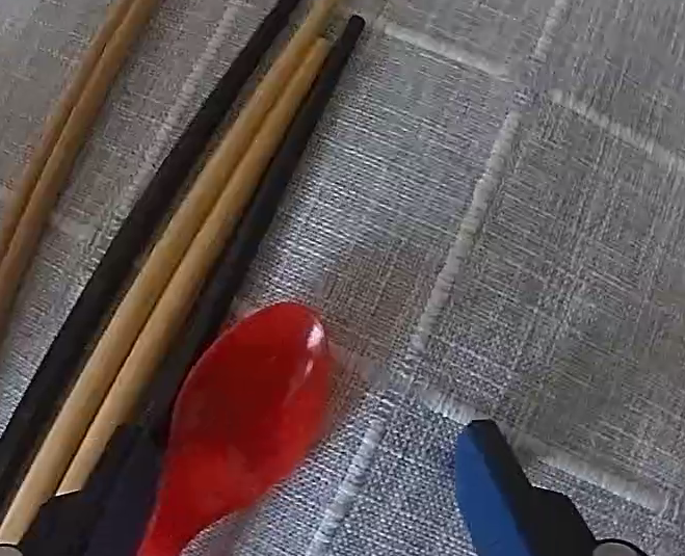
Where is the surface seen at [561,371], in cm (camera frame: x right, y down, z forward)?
(4.5, 1.9, 12.5)

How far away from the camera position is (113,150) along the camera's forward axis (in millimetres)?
137

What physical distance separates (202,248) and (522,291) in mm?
66

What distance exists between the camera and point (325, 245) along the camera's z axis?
5.18 inches

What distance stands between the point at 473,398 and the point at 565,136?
60 millimetres

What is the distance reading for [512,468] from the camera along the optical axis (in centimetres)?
10.4

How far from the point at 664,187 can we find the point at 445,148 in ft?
0.17

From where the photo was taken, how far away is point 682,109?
134 mm

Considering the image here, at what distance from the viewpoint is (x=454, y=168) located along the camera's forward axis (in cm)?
13.3

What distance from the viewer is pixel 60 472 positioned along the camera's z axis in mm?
122

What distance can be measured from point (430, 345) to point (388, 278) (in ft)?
0.05

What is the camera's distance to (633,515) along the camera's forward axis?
0.12m

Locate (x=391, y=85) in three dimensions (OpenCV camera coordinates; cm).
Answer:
(1.1, -4.2, 13.7)

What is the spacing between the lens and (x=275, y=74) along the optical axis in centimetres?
13.3

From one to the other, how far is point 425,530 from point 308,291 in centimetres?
5.4

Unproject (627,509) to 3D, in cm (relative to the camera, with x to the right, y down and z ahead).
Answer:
(6.0, 4.9, 11.9)

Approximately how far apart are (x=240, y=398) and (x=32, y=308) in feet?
0.17

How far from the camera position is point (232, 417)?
0.12m
